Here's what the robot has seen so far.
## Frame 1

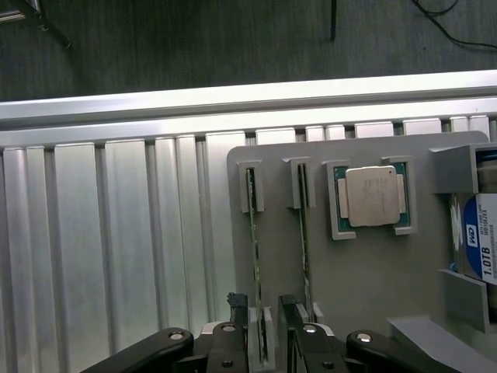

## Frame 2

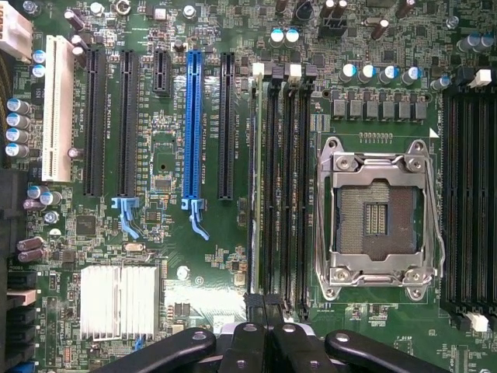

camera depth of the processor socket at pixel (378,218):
19 centimetres
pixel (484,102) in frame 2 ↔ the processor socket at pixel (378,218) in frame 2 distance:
10 centimetres
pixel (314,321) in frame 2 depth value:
19 centimetres
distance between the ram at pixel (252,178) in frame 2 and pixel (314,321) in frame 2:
10 centimetres
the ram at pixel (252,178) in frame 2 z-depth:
19 centimetres
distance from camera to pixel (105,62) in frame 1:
108 centimetres
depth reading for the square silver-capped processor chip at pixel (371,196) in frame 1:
22 centimetres
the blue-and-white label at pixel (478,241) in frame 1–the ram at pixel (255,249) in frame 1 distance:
15 centimetres
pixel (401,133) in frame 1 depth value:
25 centimetres
